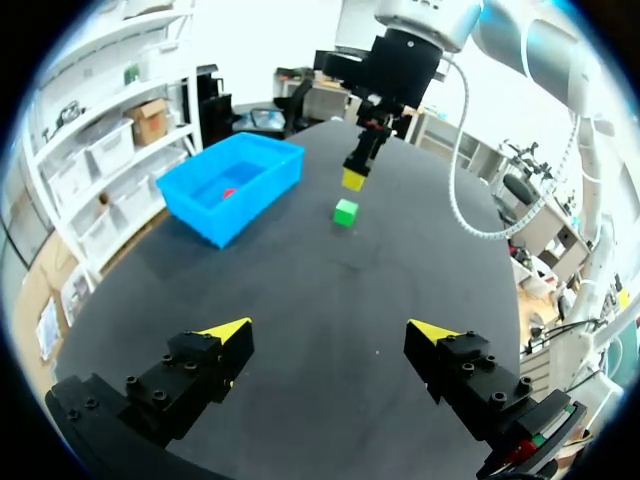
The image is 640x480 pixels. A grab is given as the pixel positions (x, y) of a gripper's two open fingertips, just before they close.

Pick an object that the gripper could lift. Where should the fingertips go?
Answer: [[330, 211], [358, 222]]

